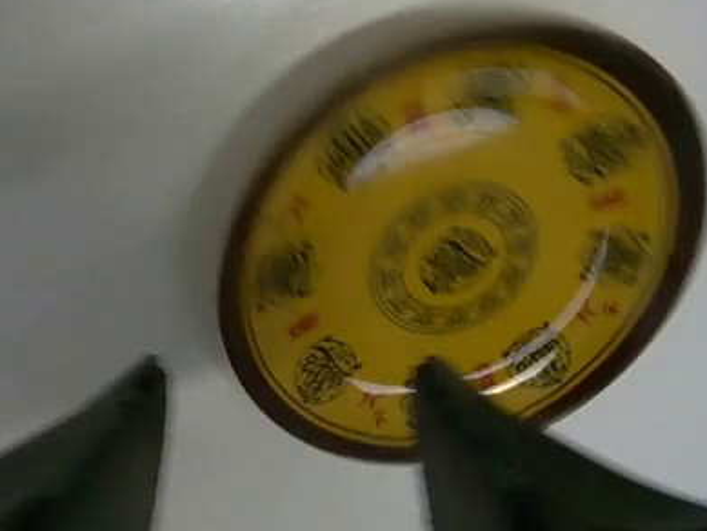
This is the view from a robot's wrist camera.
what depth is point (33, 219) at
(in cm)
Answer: 18.6 centimetres
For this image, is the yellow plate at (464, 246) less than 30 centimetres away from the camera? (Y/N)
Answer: Y
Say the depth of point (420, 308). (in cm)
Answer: 21.6 centimetres
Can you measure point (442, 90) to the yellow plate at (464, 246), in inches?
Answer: 1.9 inches
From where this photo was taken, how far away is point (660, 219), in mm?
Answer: 221 millimetres
